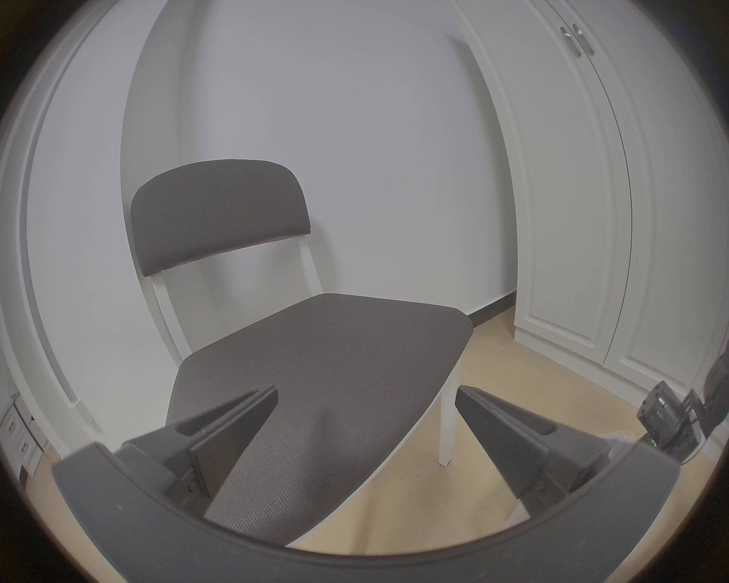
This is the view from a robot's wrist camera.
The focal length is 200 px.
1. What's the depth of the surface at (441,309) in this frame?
Depth: 27.9 cm.
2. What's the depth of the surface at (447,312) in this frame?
Depth: 26.4 cm.
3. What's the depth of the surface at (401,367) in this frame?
Depth: 18.5 cm.
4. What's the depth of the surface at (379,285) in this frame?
Depth: 70.1 cm.
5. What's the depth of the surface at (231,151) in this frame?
Depth: 44.6 cm.
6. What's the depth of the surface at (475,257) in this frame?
Depth: 81.6 cm.
